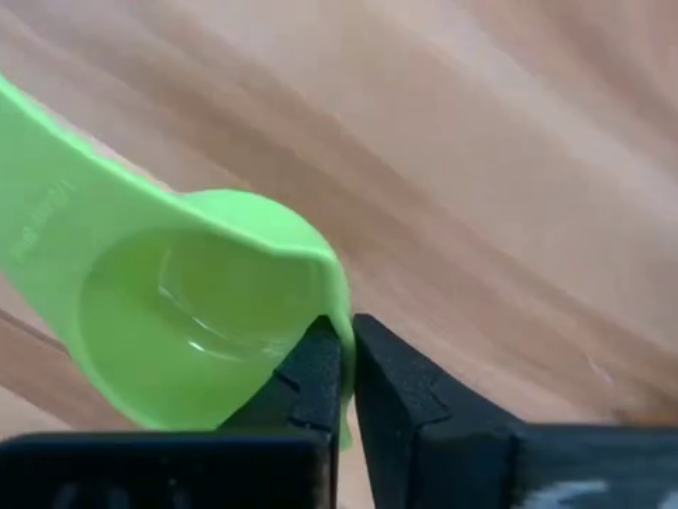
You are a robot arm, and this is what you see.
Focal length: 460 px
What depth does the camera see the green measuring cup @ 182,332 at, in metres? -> Roughly 0.12 metres
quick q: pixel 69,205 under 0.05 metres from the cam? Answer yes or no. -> No
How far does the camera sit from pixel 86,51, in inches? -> Roughly 6 inches
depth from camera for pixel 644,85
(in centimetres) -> Roughly 15 centimetres
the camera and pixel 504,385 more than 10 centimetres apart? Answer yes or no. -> Yes
